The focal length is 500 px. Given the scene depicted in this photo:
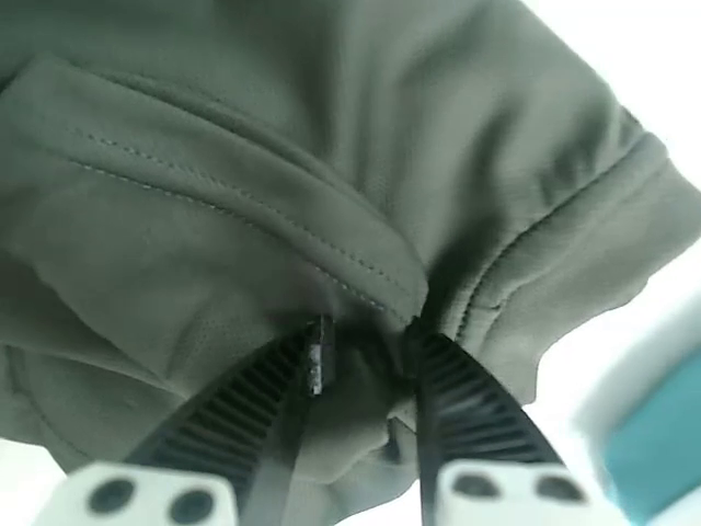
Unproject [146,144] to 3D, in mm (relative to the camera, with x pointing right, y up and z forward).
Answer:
(-49, 28, 123)

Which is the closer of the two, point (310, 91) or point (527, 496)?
point (527, 496)

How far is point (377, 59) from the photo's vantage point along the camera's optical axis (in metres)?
0.12

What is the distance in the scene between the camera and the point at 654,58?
128mm

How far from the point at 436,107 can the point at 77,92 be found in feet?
0.28

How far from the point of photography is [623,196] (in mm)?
124

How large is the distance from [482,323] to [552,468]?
58 millimetres

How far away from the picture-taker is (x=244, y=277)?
13.4 cm

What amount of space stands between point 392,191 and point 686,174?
0.08m

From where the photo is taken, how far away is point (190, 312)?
13.4cm

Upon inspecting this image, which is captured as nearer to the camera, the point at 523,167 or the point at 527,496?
the point at 527,496

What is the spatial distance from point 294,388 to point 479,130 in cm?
7.5

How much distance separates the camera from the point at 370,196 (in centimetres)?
12.8

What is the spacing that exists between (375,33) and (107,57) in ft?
0.21

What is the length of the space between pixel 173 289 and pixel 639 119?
0.435 ft

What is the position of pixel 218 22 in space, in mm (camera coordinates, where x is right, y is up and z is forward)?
(-29, 54, 115)

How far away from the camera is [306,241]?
5.00 inches

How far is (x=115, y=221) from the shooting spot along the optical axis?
130 millimetres

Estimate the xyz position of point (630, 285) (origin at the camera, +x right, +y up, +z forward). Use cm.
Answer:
(7.7, -0.8, 13.4)

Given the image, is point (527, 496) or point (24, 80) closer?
point (527, 496)

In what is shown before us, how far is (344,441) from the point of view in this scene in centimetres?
13.8
